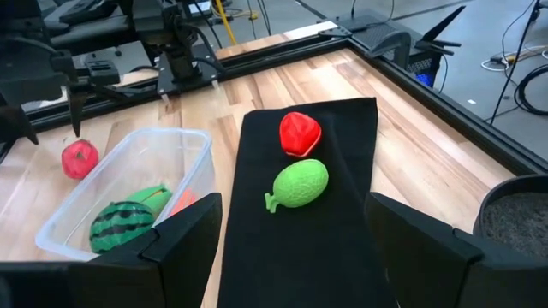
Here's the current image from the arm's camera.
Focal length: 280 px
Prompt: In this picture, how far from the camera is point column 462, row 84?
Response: 181.6 cm

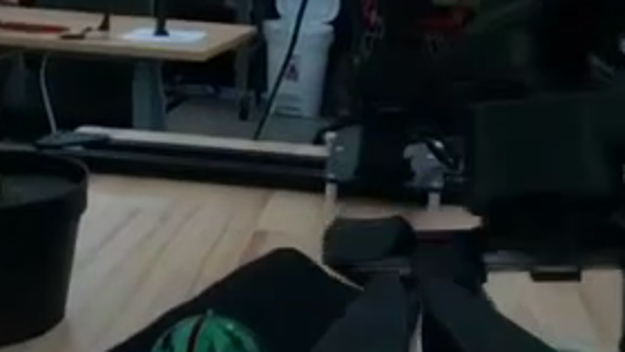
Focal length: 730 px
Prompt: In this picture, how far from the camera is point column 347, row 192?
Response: 76.3 cm

